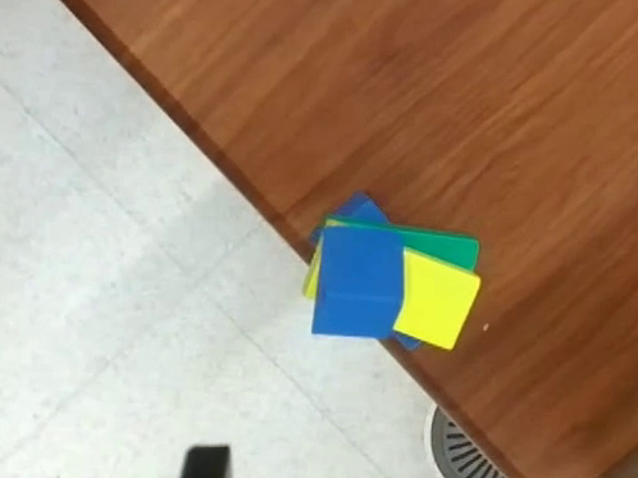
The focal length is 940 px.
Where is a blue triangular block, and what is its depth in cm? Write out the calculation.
Position in the image: (359, 280)
Endpoints: (355, 336), (366, 225)
Size in pixels = √((366 − 355)² + (336 − 225)²) = 112 px
Actual size ≈ 4.1 cm
Depth = focal length × actual size ÷ size in pixels = 940 × 4.1 ÷ 112 = 34.4 cm
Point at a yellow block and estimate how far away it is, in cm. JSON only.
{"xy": [440, 299], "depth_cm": 33.9}
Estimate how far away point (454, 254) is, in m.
0.353
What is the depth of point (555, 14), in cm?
38.4
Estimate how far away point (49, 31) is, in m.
1.054
